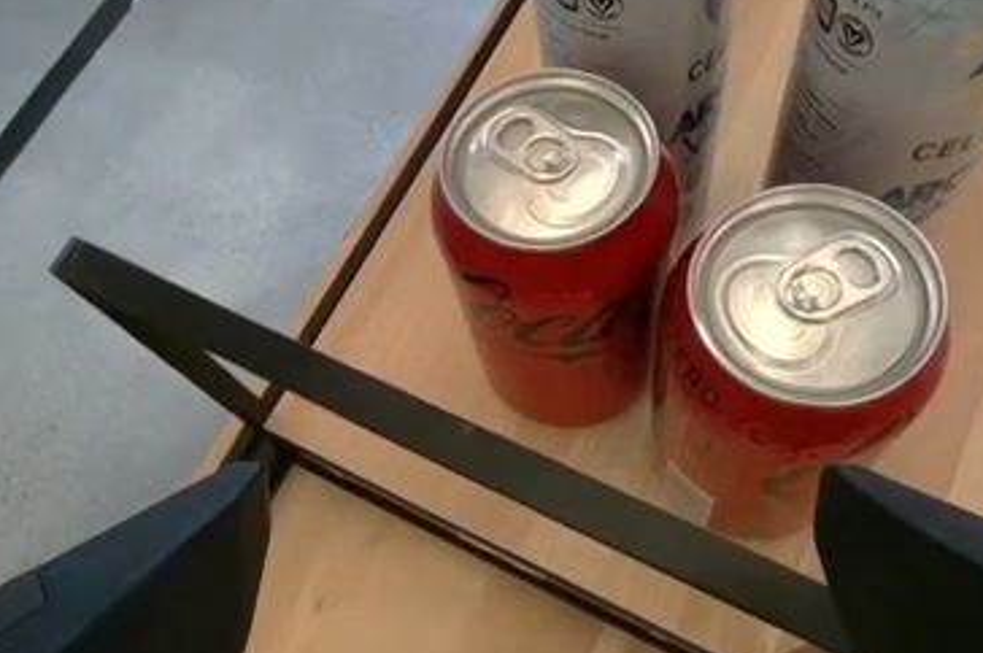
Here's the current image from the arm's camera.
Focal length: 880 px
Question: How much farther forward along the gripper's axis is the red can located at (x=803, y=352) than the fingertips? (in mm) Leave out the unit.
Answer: 80

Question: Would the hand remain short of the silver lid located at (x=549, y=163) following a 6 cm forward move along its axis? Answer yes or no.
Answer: yes

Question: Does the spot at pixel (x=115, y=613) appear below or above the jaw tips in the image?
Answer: below

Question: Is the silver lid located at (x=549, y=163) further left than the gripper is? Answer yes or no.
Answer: no

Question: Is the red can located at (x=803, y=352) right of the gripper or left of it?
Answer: right

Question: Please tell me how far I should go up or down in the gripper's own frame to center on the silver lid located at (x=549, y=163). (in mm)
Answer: up 24

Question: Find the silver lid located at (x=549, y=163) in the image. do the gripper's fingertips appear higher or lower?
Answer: lower

